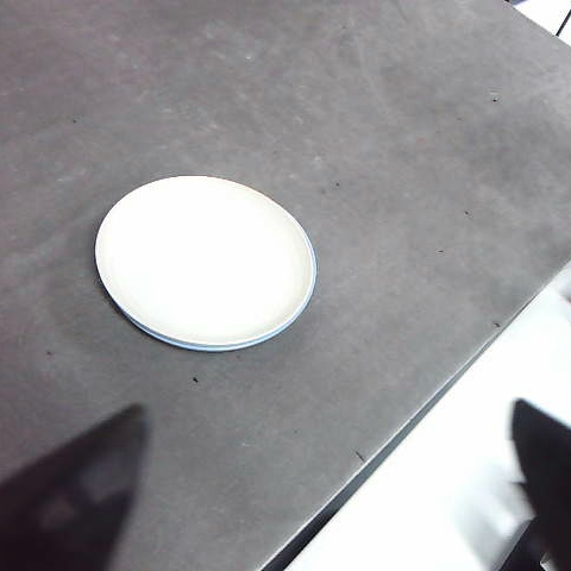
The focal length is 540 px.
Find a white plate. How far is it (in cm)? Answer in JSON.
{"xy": [206, 262], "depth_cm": 53.5}
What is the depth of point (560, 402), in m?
0.540
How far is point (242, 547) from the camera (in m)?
0.409
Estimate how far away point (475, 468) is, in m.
0.482
